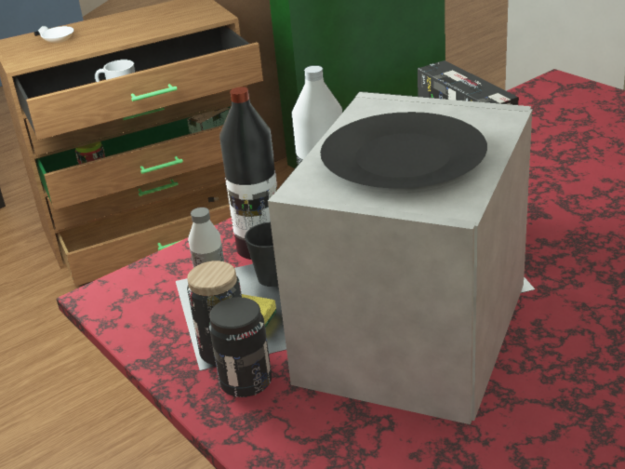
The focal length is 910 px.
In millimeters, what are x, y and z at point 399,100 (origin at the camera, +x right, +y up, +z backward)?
(134, 208, -1416)

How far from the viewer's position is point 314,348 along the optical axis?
1294 mm

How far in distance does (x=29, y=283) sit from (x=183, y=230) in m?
0.50

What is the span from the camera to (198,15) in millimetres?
2781

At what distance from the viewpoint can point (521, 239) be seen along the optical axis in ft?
4.68

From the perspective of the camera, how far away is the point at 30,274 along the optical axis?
9.309ft

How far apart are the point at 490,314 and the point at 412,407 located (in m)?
0.17

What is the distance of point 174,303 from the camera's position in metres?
1.55

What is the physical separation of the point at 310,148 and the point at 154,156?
1.17m

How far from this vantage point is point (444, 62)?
1.57 metres

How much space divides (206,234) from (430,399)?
467 mm

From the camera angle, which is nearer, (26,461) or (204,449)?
(204,449)

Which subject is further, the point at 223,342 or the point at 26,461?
the point at 26,461

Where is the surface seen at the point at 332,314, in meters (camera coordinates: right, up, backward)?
(0.027, -0.110, -1.247)

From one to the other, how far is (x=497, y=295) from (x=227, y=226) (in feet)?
2.08

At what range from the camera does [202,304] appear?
1.34m

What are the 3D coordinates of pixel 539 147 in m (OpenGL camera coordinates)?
(0.475, 0.182, -1.918)

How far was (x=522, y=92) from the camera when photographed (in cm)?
215.5

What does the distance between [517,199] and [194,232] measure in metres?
0.52

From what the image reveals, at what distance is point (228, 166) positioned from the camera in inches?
61.40
